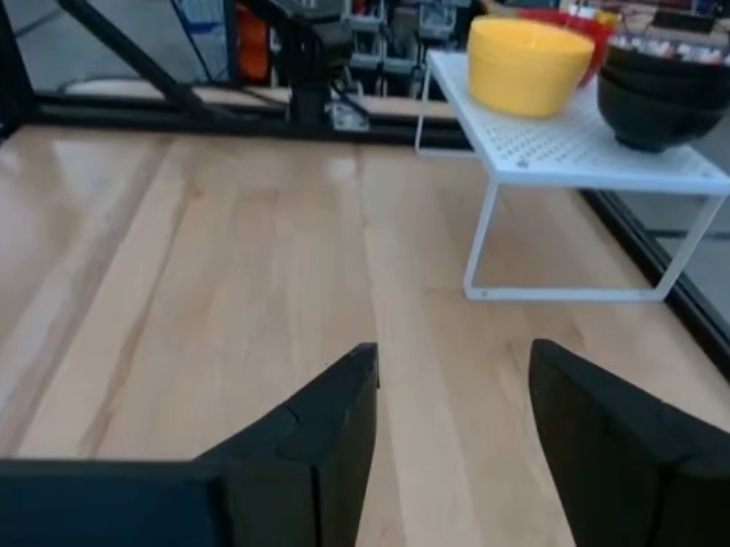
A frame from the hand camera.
What's the distance from my viewpoint to pixel <397, 23>? Answer in a sentence. That's 2069 millimeters.
What's the distance from my viewpoint to pixel <370, 312>? Answer in a sentence. That's 439 millimeters.
What's the distance from my viewpoint to pixel <126, 403>? Answer in a sentence. That's 351 millimeters.
What's the distance from my viewpoint to pixel <175, 391>? Answer in a sentence. That's 362 millimeters.
What's the distance from my viewpoint to pixel <639, 304>? Answer in a sentence. That's 472 millimeters.
What's the distance from my viewpoint to pixel <70, 360>? Answer in a sentence. That's 377 millimeters.
